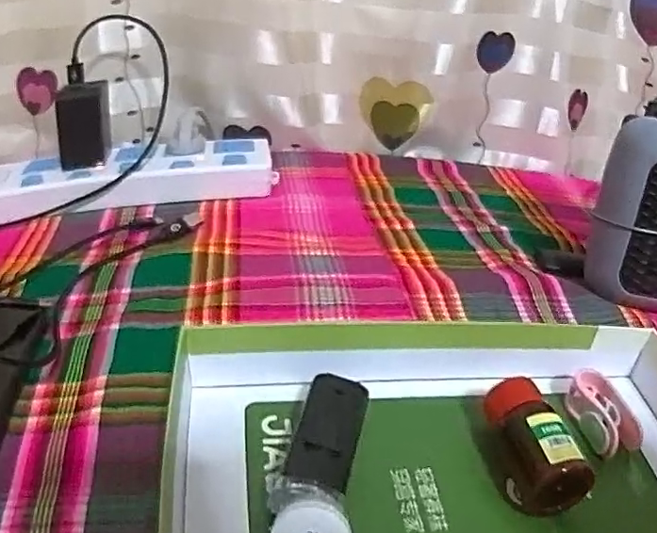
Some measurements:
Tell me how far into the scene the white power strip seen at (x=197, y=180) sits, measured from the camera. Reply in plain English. The white power strip seen at (x=197, y=180) sits 438 millimetres from the camera.
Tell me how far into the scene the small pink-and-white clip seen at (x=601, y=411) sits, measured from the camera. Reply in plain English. The small pink-and-white clip seen at (x=601, y=411) sits 239 millimetres from the camera.
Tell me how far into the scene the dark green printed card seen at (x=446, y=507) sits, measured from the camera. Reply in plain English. The dark green printed card seen at (x=446, y=507) sits 208 millimetres from the camera.
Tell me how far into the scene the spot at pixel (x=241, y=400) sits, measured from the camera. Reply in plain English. The spot at pixel (x=241, y=400) sits 254 millimetres from the camera.
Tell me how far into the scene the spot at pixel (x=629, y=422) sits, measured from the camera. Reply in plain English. The spot at pixel (x=629, y=422) sits 239 millimetres from the camera.
